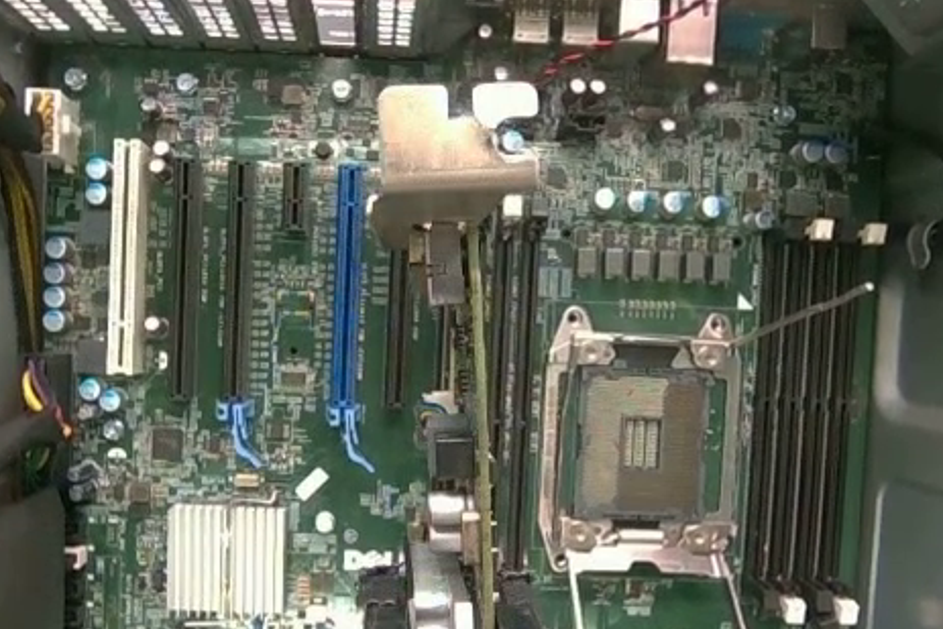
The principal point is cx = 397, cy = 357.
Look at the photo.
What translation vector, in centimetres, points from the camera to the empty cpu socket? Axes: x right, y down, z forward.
(9.4, 3.3, 30.9)
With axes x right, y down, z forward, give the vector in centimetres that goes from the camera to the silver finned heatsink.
(-6.4, 7.6, 30.3)
